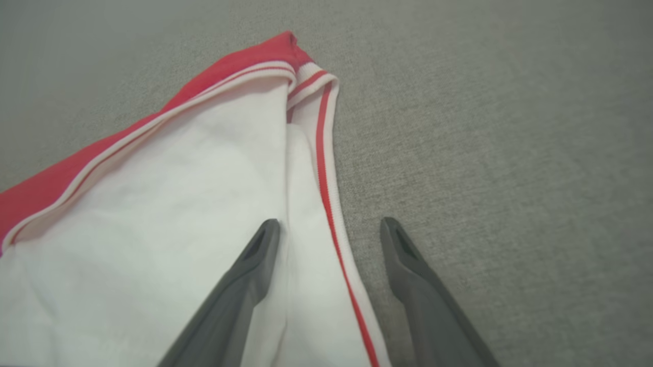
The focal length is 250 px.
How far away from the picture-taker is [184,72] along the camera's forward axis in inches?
7.07

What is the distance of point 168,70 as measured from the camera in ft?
0.612

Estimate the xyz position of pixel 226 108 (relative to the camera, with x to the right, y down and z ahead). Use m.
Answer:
(-0.050, -0.037, 0.127)

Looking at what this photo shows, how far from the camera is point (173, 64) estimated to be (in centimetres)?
18.8

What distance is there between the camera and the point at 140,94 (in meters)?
0.182

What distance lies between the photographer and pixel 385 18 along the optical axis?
0.489 ft

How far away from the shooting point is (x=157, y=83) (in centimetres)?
18.3

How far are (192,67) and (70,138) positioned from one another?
114 millimetres

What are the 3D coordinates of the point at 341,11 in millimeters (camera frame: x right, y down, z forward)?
(11, -111, 162)

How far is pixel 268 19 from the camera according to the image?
18.1 centimetres

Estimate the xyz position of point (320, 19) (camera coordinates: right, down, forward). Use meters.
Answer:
(-0.003, -0.108, 0.164)

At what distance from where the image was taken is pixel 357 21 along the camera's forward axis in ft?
0.507

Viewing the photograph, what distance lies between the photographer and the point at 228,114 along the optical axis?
12.7cm
